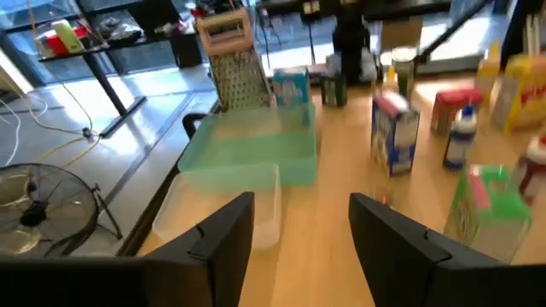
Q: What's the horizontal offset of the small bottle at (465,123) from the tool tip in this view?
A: 268 mm right
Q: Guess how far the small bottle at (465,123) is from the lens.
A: 403 mm
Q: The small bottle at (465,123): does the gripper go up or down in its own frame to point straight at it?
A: down
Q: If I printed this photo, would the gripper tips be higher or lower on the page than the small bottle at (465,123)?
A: lower
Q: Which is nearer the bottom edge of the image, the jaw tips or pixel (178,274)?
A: pixel (178,274)
